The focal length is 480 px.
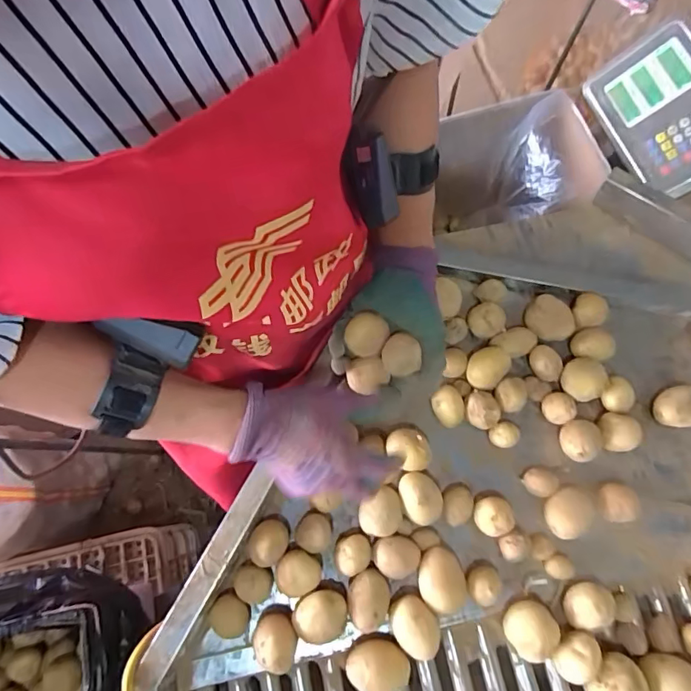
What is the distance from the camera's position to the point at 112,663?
622mm

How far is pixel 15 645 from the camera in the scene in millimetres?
692

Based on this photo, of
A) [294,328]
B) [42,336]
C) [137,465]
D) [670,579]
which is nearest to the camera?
[42,336]

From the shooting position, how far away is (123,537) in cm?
96.1

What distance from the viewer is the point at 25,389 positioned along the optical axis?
31.7 centimetres

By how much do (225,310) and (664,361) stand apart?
1.801 feet

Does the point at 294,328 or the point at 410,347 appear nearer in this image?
the point at 294,328

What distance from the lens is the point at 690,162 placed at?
70.9 cm

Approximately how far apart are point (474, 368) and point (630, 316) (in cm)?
23.0

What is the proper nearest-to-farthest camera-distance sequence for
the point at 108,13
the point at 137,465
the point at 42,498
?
the point at 108,13 < the point at 42,498 < the point at 137,465

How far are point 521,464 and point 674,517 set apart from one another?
16.5 cm

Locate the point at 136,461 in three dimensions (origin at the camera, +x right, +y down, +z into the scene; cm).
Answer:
(-54.1, 30.0, 124.7)

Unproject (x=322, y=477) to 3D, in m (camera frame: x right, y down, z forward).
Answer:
(-0.018, 0.105, 0.383)

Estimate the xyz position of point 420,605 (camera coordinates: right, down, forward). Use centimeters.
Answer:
(7.1, 24.7, 45.7)

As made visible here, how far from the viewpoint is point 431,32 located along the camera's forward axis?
1.058 feet

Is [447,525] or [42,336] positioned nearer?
[42,336]

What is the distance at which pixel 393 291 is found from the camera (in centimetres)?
47.1

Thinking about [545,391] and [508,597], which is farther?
[545,391]

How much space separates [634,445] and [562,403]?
0.085 m

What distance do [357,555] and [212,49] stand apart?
16.99 inches

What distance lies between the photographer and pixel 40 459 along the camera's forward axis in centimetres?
96.1

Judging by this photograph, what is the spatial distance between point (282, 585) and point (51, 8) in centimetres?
46.0

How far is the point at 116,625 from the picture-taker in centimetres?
65.6
